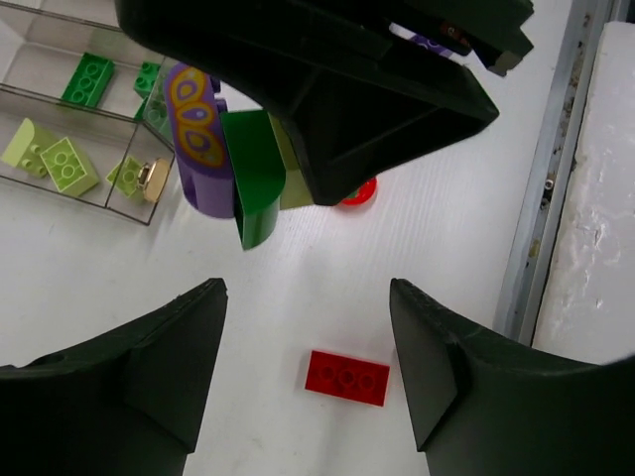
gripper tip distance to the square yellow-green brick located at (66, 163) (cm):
33.7
